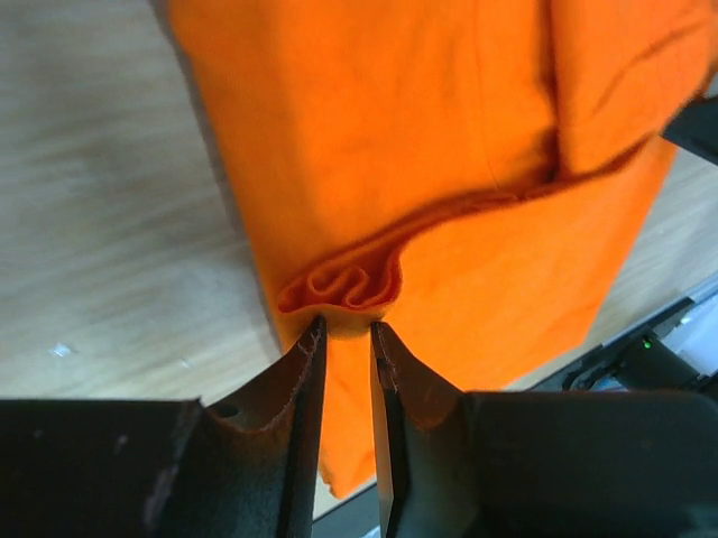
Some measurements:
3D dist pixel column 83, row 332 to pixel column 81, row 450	10.4 centimeters
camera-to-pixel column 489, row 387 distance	29.6 centimeters
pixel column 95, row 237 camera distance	10.3 centimeters
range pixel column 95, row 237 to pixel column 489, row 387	25.8 centimeters
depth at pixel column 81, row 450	3.1 centimeters
